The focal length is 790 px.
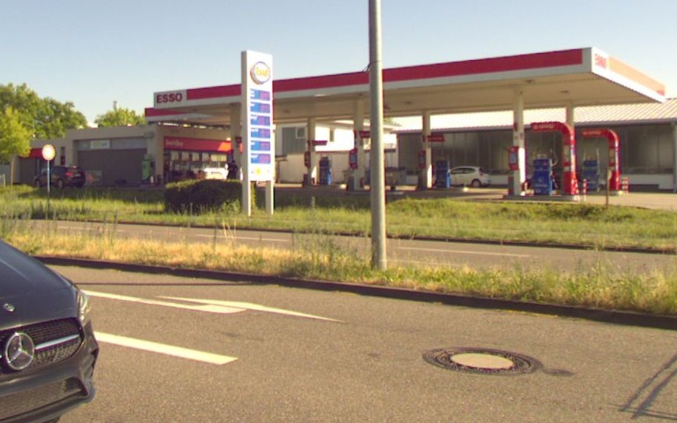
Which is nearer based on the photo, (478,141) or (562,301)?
(562,301)

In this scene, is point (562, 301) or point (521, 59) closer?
point (562, 301)

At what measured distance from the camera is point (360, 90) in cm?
3811

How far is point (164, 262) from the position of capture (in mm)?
11111

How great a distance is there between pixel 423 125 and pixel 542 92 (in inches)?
963

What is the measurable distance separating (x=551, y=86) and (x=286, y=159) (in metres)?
33.0

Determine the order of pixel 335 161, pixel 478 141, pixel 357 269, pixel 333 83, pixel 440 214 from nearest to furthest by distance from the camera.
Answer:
pixel 357 269 < pixel 440 214 < pixel 333 83 < pixel 478 141 < pixel 335 161

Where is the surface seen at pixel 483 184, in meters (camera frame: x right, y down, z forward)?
(9.46, -1.86, 56.83)

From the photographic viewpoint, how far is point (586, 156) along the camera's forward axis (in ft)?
150

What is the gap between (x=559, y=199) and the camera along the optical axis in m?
37.2

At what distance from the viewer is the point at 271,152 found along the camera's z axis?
107 ft

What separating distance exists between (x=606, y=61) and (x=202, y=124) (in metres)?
29.2

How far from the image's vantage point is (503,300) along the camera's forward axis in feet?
28.9

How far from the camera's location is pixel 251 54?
30989mm

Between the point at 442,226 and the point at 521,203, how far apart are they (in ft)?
21.1

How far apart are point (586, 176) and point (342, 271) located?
37646 mm

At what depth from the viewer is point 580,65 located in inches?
1322

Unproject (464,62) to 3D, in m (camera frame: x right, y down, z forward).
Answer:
(5.27, -6.28, 35.69)

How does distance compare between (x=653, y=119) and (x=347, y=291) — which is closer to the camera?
(x=347, y=291)

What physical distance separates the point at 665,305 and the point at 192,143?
166ft

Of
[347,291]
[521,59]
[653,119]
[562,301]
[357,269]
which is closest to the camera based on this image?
[562,301]

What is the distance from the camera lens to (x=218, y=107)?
147 ft

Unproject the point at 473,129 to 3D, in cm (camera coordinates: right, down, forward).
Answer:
(930, -584, 5989)
